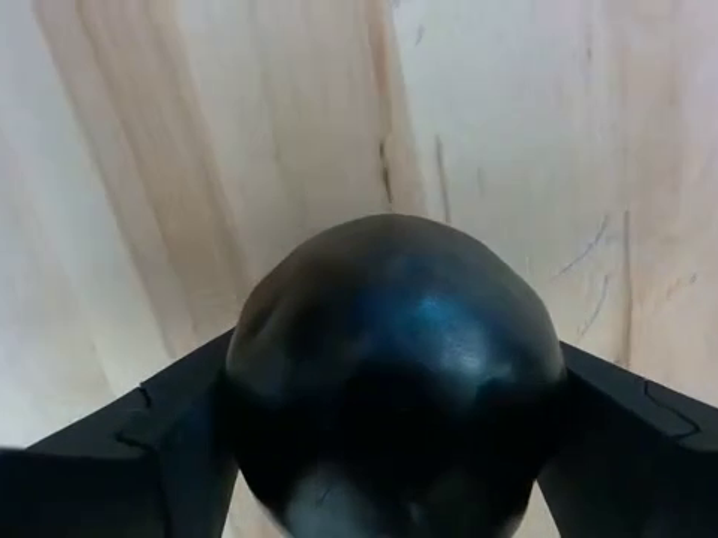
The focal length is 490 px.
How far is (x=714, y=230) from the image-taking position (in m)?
0.115

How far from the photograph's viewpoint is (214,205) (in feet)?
0.362

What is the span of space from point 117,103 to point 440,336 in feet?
0.279

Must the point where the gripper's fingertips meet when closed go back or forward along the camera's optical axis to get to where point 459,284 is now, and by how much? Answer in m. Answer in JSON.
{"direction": "back", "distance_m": 0.035}

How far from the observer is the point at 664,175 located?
4.36 inches

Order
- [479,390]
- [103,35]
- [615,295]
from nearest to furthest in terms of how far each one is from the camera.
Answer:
1. [479,390]
2. [103,35]
3. [615,295]

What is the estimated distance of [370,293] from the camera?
0.072 meters

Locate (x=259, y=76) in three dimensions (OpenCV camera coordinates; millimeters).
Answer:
(-21, -41, 102)

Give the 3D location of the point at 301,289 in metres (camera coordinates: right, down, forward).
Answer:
(-0.009, 0.003, 0.076)

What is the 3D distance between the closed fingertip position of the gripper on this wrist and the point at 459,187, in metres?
0.040

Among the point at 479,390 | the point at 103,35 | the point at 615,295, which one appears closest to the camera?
the point at 479,390

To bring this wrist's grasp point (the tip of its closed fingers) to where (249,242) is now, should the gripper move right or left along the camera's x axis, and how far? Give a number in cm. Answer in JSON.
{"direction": "left", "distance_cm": 3.2}

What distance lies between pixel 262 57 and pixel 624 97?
7.8cm

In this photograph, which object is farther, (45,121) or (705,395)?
(705,395)

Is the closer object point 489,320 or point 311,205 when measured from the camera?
point 489,320

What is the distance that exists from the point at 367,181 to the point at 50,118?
7.1cm

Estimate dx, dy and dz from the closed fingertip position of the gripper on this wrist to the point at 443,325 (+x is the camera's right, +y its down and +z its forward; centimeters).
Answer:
(0.6, -1.0, -3.9)

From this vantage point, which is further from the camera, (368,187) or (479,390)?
(368,187)

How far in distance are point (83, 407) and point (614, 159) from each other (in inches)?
5.70

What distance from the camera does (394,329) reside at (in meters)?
0.070

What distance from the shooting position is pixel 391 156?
108 mm

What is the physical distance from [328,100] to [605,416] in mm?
79

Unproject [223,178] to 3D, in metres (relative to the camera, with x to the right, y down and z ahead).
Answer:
(-0.031, -0.020, 0.108)

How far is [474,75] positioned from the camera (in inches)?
4.06

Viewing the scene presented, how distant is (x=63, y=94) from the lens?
0.102 meters

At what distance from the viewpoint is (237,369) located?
79 mm

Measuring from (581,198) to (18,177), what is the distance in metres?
0.128
